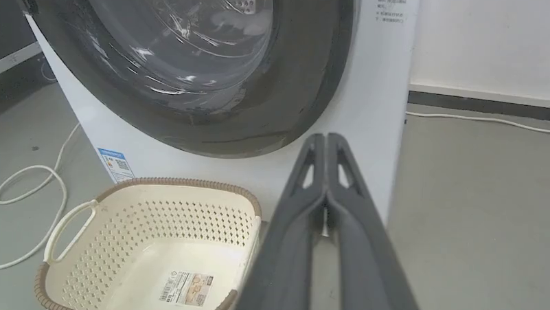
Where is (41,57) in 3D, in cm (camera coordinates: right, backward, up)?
(-83.7, -127.0, 35.2)

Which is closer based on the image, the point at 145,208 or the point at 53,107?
the point at 145,208

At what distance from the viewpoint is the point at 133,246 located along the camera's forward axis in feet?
2.251

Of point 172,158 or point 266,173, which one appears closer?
point 266,173

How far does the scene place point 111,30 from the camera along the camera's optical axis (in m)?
0.517

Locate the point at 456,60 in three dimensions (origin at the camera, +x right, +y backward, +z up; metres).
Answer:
(0.483, -0.829, 0.249)

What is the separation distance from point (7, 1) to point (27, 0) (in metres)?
0.784

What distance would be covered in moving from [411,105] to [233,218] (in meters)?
0.625

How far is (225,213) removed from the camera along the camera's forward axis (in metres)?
0.632

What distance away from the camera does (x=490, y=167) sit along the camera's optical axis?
2.445 ft

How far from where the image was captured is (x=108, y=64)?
52.4cm

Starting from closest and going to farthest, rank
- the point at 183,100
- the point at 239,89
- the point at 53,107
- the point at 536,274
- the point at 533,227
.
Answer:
the point at 239,89, the point at 183,100, the point at 536,274, the point at 533,227, the point at 53,107

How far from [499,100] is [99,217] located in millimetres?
967

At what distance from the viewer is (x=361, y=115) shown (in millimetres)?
427

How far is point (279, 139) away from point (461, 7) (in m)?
0.635

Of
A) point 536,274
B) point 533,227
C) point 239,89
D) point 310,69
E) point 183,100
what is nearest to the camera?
point 310,69

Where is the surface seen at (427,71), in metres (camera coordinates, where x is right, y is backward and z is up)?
(0.423, -0.881, 0.232)

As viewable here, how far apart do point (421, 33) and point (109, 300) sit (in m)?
0.893

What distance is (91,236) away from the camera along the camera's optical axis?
60.5 centimetres

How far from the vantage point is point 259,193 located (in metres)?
0.624

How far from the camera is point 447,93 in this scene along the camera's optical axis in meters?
0.891

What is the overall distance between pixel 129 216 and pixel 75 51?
0.989 ft
